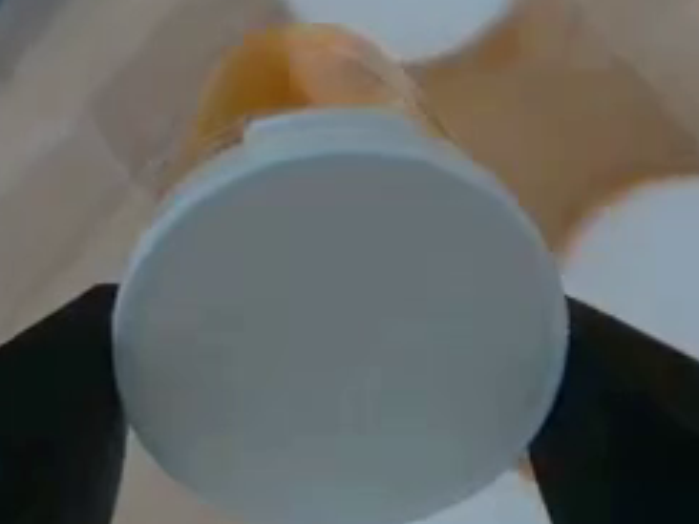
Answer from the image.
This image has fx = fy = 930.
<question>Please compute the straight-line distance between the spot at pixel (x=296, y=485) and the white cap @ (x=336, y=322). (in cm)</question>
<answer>approx. 1.8 cm</answer>
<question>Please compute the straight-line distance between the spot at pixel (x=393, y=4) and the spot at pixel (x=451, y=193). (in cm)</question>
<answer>approx. 8.0 cm</answer>
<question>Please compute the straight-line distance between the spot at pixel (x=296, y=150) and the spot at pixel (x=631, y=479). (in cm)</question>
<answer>approx. 4.0 cm</answer>
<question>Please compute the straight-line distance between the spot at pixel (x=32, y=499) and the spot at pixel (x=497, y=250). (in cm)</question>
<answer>approx. 4.6 cm</answer>
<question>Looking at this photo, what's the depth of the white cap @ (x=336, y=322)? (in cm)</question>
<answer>approx. 8.9 cm</answer>
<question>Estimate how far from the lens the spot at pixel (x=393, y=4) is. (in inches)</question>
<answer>approx. 6.1 in</answer>
